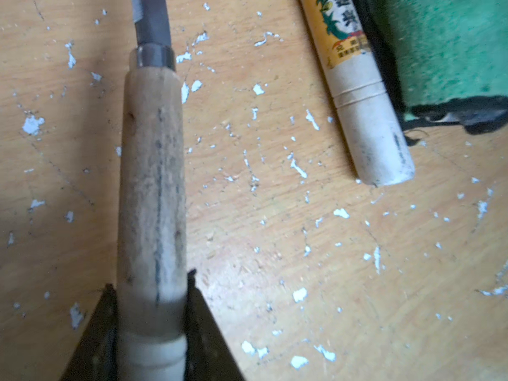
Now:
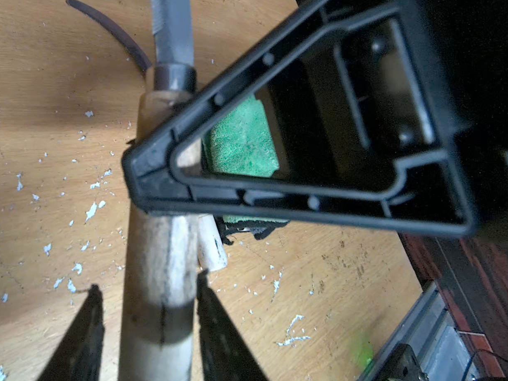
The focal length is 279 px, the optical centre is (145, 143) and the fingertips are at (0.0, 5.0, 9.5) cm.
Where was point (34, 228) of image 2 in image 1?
[100, 123]
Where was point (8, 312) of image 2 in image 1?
[77, 236]
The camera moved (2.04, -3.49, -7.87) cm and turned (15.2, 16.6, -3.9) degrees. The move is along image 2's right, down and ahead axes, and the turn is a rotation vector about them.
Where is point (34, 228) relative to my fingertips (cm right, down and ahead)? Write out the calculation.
Match in image 1: (100, 123)
Lens distortion: small, but non-square pixels can throw off triangulation
Depth ≈ 19.7 cm
Right of the camera ≈ -7.9 cm
Down from the camera ≈ 5.6 cm
From the fingertips = (right, down, depth) - fingertips = (-7.9, 5.6, 19.7) - (0.0, 5.0, 9.5) = (-7.9, 0.6, 10.2) cm
Between the fingers? no
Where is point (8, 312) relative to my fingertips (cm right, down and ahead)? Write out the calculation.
Match in image 1: (77, 236)
Lens distortion: small
With the camera's turn undone = (77, 236) rotated by (-15.2, -16.6, 3.9) degrees = (-49, 341)
Shift in x = -49 - 8 = -57 px
Pixels from centre = -49 - 145 = -194 px
Depth = (focal length * move right - pixels from centre * move ahead) / shift = (279 * 2.04 - (-194) * (-7.87)) / (-57) = (569.16 - 1526.78) / (-57) = -957.62 / (-57) = 16.8 cm
Right of the camera ≈ -8.4 cm
Down from the camera ≈ 9.5 cm
From the fingertips = (right, down, depth) - fingertips = (-8.4, 9.5, 16.8) - (0.0, 5.0, 9.5) = (-8.4, 4.5, 7.3) cm
Between the fingers? no
